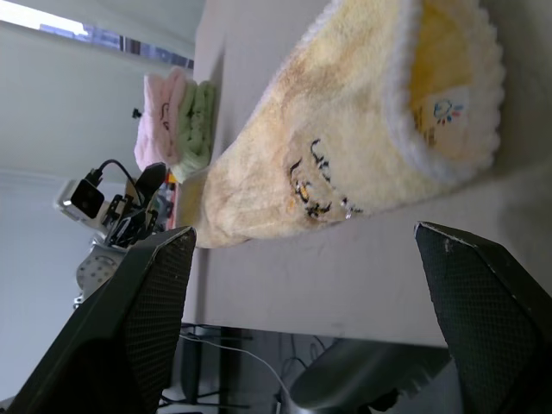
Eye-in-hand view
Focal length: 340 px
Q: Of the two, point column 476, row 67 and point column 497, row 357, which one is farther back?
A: point column 476, row 67
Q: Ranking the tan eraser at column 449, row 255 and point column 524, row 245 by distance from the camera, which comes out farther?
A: I don't see the tan eraser anywhere in the frame.
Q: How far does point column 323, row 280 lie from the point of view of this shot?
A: 20 centimetres
